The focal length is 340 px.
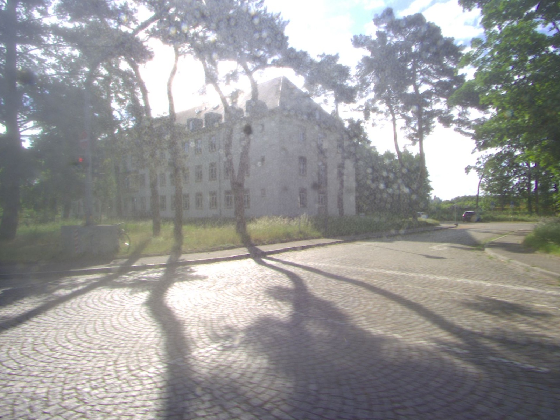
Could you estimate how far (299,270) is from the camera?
8.99 meters

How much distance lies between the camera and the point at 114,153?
19719mm

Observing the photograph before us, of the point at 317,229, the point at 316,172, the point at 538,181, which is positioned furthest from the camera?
the point at 538,181

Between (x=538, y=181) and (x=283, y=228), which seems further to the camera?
(x=538, y=181)

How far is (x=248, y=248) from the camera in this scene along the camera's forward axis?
46.7ft

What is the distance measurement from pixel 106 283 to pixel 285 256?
634 cm

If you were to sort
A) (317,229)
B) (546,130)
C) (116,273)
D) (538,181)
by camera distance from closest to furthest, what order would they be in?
(116,273) < (546,130) < (317,229) < (538,181)

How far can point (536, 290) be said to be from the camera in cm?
678

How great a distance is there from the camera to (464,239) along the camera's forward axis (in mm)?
19492

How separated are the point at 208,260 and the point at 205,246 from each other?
2247mm

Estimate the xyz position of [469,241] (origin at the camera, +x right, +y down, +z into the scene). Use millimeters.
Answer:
(10171, 1631, 18138)

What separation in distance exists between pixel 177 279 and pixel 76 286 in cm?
204

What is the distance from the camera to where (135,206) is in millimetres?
58319

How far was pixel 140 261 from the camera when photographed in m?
11.0

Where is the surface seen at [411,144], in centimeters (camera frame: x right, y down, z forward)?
(1503, -718, 3903)

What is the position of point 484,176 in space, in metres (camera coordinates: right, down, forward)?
(47.17, -7.40, 78.14)

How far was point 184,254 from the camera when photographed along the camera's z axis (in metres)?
12.4

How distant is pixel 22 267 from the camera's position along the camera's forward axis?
1008cm

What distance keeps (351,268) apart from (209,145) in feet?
125

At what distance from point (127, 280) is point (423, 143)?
31305mm

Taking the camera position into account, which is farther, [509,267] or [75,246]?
[75,246]

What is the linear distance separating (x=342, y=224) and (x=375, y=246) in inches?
309

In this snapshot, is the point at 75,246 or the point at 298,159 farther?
the point at 298,159
